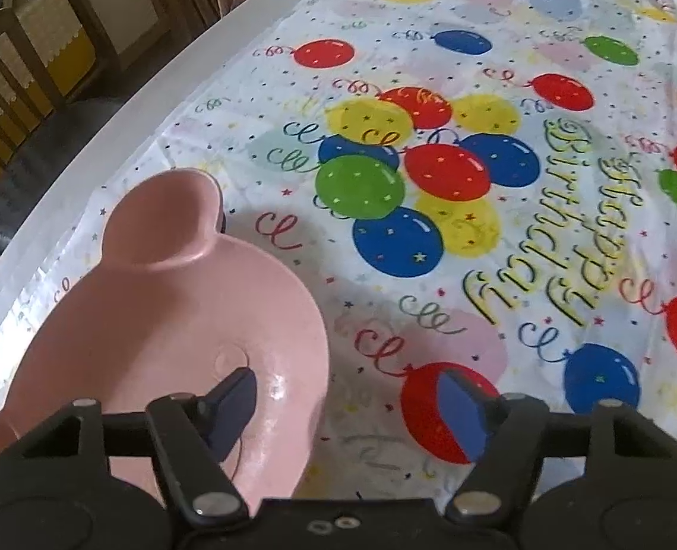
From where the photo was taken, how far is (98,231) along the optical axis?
0.862 feet

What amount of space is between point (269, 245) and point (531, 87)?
0.701ft

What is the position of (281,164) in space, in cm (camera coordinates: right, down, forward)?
(-3.5, -6.8, 26.6)

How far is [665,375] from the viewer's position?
0.17m

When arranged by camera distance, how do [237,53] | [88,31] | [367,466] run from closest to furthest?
[367,466], [237,53], [88,31]

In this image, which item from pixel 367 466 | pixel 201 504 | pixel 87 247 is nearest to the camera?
pixel 201 504

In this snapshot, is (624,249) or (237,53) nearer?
(624,249)

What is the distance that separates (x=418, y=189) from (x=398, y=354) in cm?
9.6

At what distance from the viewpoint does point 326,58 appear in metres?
0.32

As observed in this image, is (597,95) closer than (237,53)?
Yes

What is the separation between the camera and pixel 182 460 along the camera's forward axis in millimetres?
68

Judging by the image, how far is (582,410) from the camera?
17.4 cm

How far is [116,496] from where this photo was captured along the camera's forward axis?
5.4 centimetres

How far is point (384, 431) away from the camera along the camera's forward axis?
0.607ft

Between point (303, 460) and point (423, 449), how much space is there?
0.06m

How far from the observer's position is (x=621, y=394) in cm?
17.3

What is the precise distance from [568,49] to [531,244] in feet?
0.67

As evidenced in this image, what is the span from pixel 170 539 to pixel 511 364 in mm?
175

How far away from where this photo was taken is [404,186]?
24.5 cm

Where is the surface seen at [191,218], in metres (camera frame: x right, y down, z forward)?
(-0.080, -0.031, 0.232)

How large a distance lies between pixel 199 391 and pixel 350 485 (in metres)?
0.09

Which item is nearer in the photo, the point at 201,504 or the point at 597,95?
the point at 201,504

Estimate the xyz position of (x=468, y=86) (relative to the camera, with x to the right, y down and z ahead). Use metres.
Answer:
(0.091, -0.132, 0.281)
